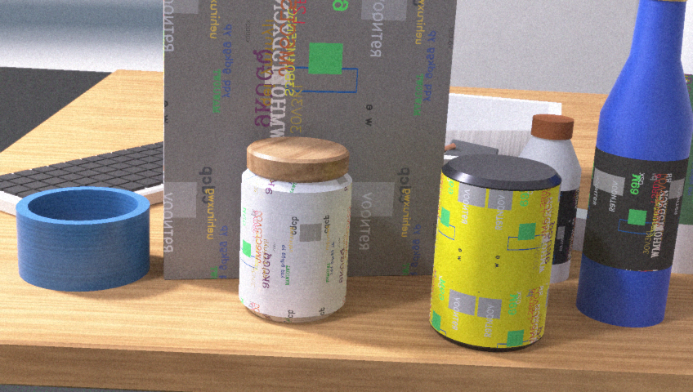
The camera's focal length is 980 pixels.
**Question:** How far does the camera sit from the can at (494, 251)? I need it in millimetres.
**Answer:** Roughly 585 mm.

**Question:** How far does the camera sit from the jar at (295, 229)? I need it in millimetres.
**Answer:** Roughly 610 mm.

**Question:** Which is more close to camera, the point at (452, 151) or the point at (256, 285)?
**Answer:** The point at (256, 285).

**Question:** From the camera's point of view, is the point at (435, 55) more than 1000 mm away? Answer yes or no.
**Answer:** No.

